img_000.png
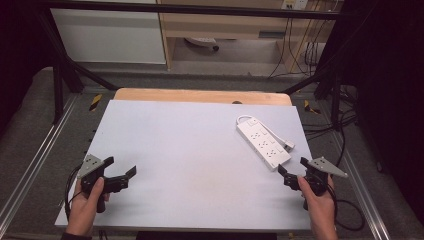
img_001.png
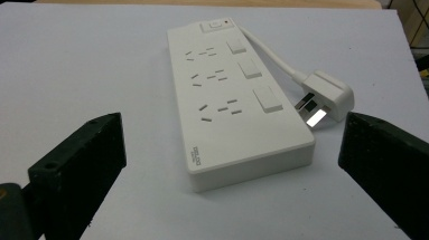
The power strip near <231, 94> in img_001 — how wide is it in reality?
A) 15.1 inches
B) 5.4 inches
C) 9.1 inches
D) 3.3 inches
D
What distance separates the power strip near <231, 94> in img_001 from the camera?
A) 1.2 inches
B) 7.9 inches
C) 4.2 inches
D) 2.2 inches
B
